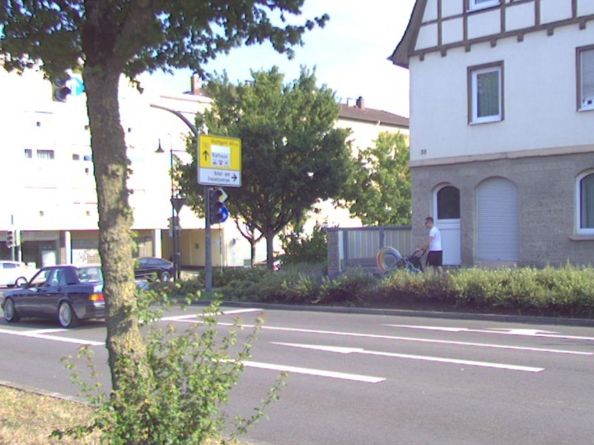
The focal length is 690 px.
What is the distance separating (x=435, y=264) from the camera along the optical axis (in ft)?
59.3

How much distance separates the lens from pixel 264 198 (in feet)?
101

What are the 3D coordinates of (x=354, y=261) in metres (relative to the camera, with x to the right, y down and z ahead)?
(1.88, 1.23, 22.30)

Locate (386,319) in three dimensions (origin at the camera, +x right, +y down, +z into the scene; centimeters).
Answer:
(211, 220, 1601)

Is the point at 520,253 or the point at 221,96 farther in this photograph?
the point at 520,253

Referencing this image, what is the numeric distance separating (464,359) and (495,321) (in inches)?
201

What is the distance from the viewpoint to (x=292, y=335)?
1319cm

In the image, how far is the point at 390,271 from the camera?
62.0ft

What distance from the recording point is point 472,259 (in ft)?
61.8

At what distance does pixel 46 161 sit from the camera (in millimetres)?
45225

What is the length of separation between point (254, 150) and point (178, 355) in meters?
16.2

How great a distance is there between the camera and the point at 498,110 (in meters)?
18.9

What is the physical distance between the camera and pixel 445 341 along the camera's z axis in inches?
465

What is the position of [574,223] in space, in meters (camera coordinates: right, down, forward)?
(6.91, 0.03, 17.01)

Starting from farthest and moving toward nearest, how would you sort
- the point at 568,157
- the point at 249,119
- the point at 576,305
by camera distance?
the point at 249,119
the point at 568,157
the point at 576,305

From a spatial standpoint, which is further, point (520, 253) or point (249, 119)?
point (249, 119)

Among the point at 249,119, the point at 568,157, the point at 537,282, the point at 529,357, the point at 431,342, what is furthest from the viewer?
the point at 249,119

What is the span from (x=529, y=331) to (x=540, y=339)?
3.88 ft

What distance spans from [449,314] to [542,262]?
3.63m

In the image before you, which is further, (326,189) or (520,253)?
(326,189)

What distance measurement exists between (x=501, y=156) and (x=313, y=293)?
240 inches

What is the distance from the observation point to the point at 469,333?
13.0m

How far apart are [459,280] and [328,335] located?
4.33 metres
